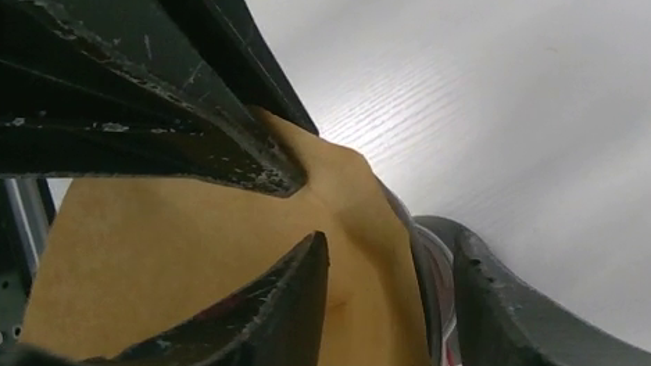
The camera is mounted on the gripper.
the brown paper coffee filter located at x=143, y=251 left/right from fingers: left 67 mm
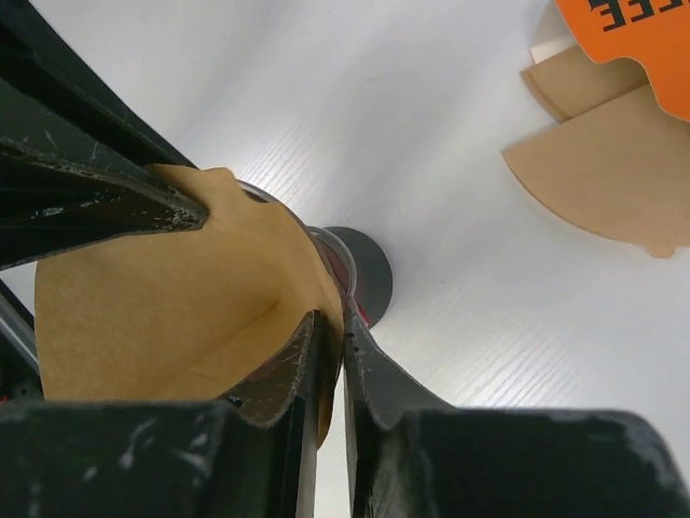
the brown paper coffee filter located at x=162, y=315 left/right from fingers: left 69 mm
